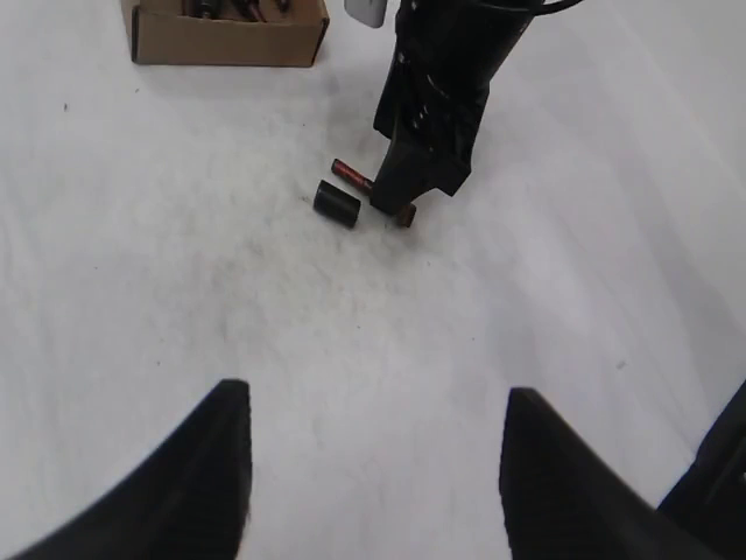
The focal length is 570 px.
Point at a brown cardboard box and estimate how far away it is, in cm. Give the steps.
Position in the image: (164, 35)
Opposite edges: (127, 33), (324, 33)
Apparent span = 324 - 127 = 197 px
Physical span ≈ 12.1 cm
Depth = focal length * physical span / apparent span = 570 * 12.1 / 197 = 35.0 cm
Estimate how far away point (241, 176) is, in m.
0.354
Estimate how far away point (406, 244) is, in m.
0.382
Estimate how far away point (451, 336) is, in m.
0.362
